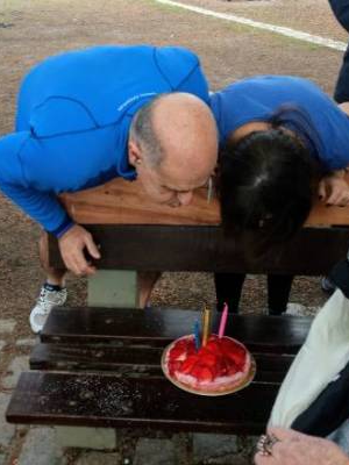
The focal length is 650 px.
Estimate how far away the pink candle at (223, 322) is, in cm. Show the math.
Opposite edges: (226, 303), (220, 337)
Actual size ≈ 11.3 cm
Apparent size = √((226 − 220)² + (337 − 303)²) = 35 px
Depth = focal length × actual size ÷ apparent size = 650 × 11.3 ÷ 35 = 209.9 cm
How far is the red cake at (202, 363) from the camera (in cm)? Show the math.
Opposite edges: (161, 365), (255, 365)
Actual size ≈ 29.7 cm
Apparent size = 255 − 161 = 94 px
Depth = focal length × actual size ÷ apparent size = 650 × 29.7 ÷ 94 = 205.4 cm
